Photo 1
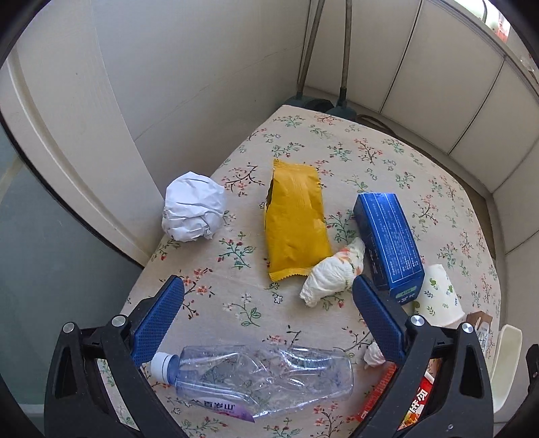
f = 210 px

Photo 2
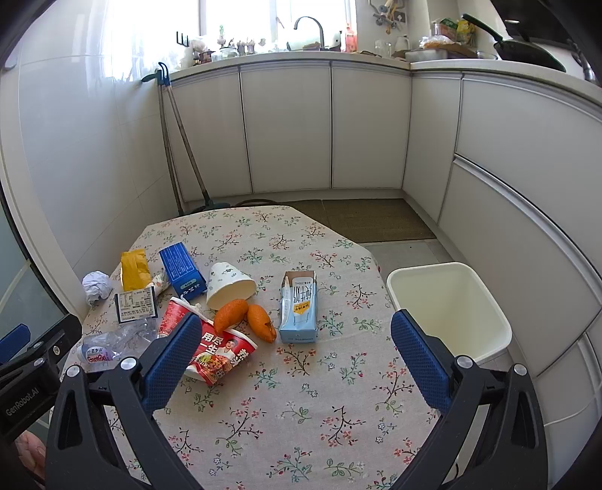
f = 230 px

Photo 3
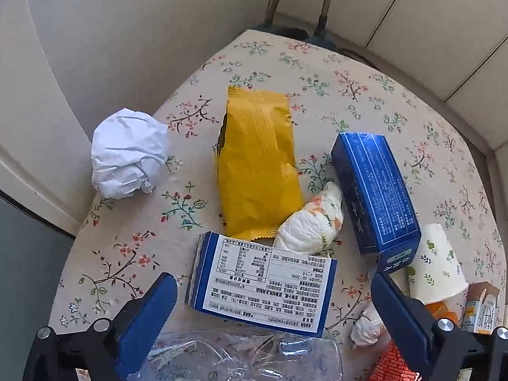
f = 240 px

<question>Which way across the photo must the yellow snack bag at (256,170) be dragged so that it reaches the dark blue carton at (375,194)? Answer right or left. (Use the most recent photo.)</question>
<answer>Right.</answer>
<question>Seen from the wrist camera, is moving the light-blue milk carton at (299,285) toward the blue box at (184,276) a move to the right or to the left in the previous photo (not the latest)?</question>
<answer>Left.</answer>
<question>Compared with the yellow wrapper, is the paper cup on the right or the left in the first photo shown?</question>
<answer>Right.</answer>
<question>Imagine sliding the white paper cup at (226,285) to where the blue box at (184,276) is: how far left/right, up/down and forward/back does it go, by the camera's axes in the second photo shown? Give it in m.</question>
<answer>0.088 metres left, 0.009 metres up, 0.024 metres forward.</answer>
